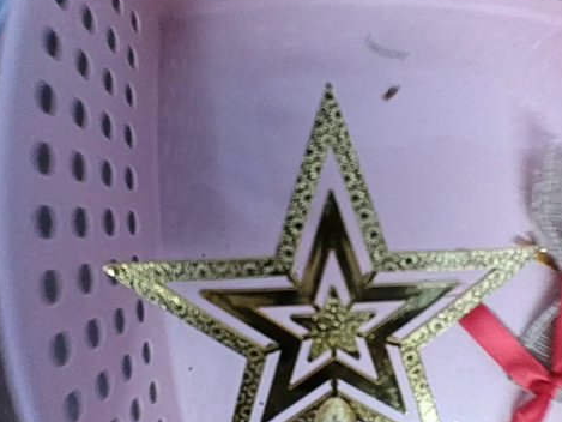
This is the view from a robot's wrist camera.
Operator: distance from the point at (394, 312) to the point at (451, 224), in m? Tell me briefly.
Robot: That's roughly 0.080 m.
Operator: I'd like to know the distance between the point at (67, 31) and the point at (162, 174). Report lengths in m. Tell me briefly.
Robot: They're about 0.067 m apart.
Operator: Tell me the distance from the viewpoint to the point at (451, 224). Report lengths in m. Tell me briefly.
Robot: It's about 0.147 m away.
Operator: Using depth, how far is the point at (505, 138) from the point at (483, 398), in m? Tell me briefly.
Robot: ~0.111 m
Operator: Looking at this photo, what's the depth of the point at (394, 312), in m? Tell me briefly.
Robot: Approximately 0.081 m.
